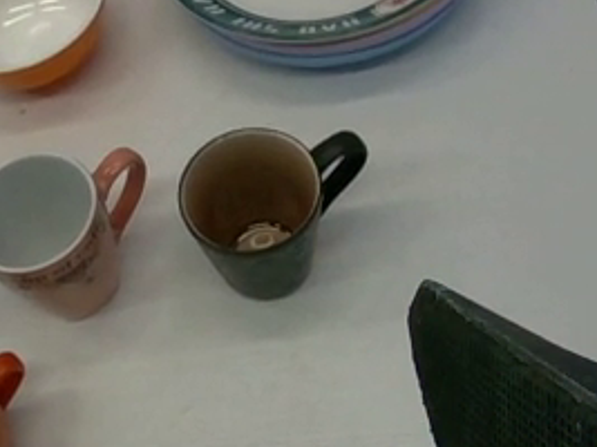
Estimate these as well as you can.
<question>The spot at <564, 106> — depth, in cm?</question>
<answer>52.0 cm</answer>
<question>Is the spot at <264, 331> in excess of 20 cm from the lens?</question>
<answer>yes</answer>
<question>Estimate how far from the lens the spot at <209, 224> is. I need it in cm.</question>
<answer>44.9 cm</answer>
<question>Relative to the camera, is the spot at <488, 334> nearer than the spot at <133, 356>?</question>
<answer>yes</answer>
